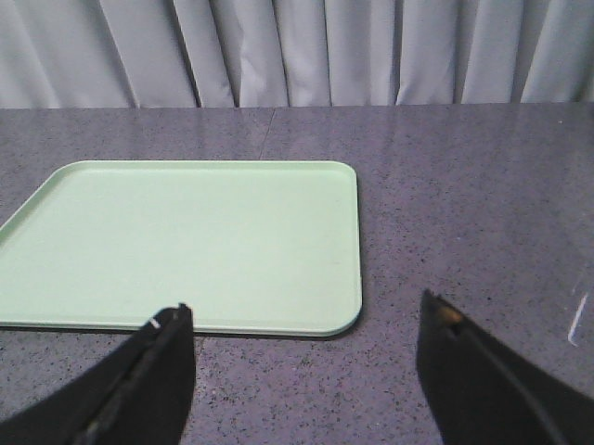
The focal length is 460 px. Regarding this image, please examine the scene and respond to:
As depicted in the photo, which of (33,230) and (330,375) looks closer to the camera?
(330,375)

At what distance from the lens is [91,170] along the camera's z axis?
1.954ft

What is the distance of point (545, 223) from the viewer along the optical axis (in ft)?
1.539

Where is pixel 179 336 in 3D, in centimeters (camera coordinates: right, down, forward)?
(-2.6, 2.8, 10.4)

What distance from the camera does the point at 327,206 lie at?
50.7 cm

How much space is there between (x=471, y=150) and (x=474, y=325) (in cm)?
54.6

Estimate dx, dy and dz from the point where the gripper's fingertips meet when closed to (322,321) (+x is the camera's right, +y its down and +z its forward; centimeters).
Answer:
(2.1, 5.9, 26.1)

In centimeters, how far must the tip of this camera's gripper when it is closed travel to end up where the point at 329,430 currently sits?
22.3

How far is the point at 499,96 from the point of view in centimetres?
71.1

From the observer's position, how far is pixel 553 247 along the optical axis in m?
0.440

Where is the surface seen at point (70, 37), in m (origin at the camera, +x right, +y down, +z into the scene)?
(-0.348, -0.272, 0.718)

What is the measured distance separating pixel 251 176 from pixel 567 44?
0.483 m

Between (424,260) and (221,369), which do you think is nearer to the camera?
(221,369)

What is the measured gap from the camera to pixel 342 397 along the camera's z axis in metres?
0.326

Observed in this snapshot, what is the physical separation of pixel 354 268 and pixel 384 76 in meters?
0.400

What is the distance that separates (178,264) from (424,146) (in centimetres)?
36.2

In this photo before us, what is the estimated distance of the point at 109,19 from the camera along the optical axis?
68.3 centimetres

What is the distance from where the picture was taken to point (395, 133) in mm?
648

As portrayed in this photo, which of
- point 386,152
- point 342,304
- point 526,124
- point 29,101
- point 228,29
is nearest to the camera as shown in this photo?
point 342,304

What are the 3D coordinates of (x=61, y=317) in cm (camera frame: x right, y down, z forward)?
(-19.9, 9.1, 39.5)

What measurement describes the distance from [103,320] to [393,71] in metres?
0.547

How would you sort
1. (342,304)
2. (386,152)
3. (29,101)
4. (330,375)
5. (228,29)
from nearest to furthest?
(330,375), (342,304), (386,152), (228,29), (29,101)

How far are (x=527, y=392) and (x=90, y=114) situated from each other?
0.798m

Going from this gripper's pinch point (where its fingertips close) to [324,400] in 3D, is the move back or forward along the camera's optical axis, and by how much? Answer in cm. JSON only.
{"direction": "forward", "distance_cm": 20.8}

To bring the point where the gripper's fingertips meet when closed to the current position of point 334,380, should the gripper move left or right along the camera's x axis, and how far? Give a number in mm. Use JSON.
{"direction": "right", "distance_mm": 27}

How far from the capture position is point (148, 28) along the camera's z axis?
27.14 inches

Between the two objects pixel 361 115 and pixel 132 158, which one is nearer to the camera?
pixel 132 158
